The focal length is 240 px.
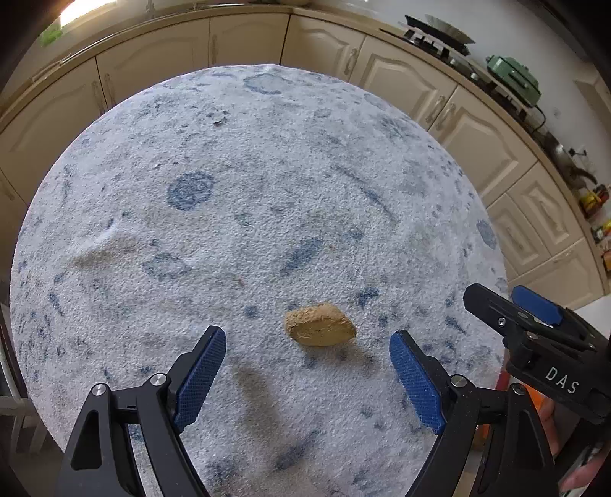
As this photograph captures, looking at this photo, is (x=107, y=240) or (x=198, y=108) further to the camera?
(x=198, y=108)

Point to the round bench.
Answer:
(267, 172)

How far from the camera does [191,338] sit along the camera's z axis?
0.456 feet

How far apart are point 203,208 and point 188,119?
0.148 m

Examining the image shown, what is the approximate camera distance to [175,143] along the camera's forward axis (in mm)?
203

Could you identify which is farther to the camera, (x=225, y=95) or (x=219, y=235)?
(x=225, y=95)

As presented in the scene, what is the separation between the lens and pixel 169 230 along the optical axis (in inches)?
6.56

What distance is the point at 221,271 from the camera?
16.3 centimetres

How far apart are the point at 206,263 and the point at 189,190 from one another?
2.94 inches

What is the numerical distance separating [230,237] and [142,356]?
109mm

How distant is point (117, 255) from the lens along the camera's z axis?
14.6cm

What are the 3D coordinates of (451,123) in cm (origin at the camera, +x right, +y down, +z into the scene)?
(55.6, -57.1, 67.2)

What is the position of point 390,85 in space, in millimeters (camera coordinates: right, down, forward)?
(335, -744, 709)

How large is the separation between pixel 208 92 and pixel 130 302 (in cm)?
29.9

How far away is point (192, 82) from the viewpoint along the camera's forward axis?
0.257 meters

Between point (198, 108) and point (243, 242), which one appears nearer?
point (243, 242)

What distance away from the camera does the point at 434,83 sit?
59.0cm

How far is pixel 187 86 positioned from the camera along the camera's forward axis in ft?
0.824
